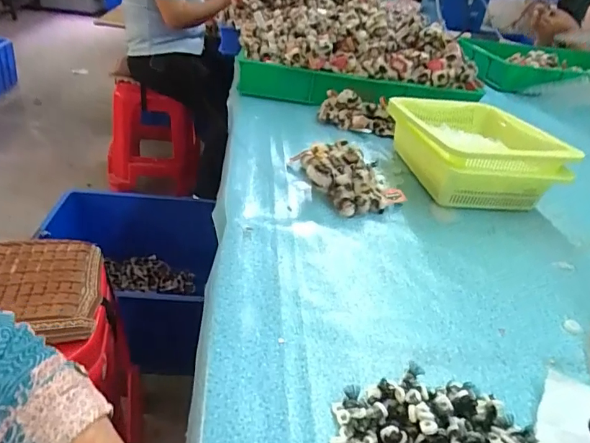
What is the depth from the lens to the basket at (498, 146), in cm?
74.2
